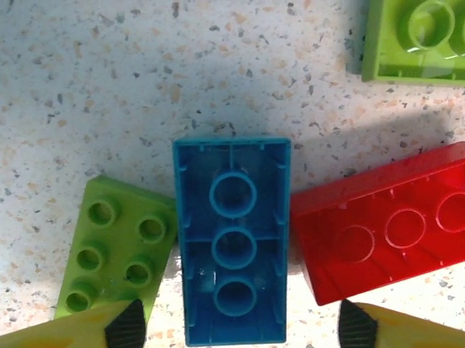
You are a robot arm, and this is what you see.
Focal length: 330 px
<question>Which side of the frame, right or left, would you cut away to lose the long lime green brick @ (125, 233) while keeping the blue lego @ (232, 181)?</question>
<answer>left</answer>
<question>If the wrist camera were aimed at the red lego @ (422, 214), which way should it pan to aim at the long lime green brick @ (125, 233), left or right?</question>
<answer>left</answer>
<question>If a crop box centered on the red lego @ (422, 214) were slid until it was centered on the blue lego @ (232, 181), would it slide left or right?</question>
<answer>left</answer>
